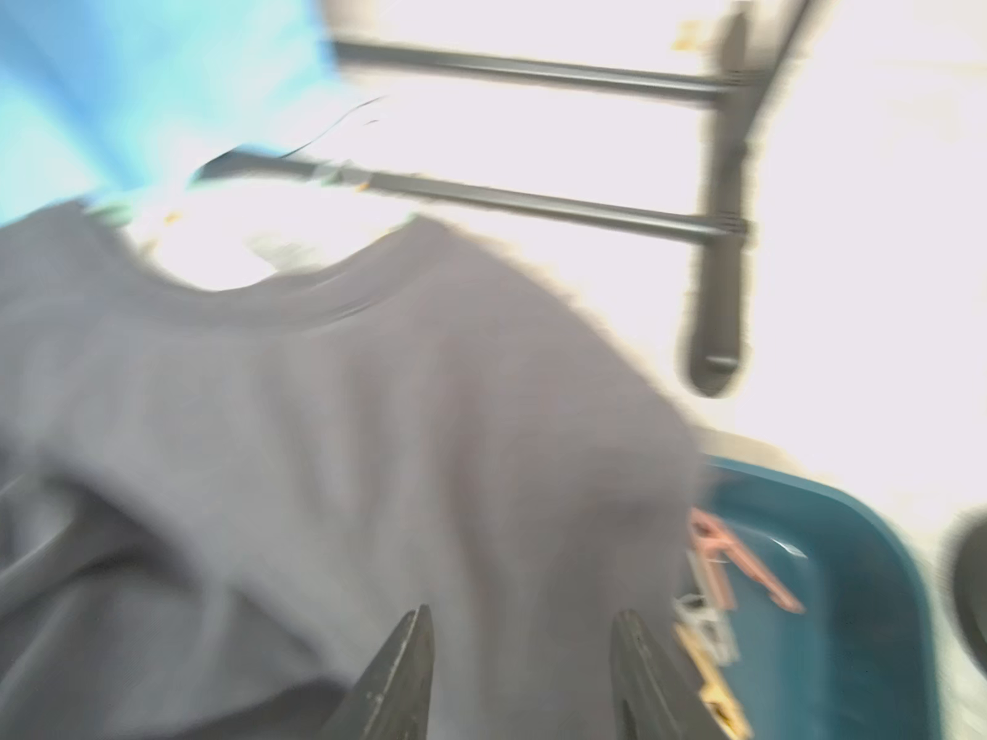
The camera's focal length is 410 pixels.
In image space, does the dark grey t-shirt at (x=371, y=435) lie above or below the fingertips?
In the photo, the dark grey t-shirt at (x=371, y=435) is above the fingertips.
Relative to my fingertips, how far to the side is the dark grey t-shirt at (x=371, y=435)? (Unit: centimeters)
Close to 6.2 centimeters to the left.
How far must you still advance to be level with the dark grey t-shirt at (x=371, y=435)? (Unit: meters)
That'd be 0.082 meters.
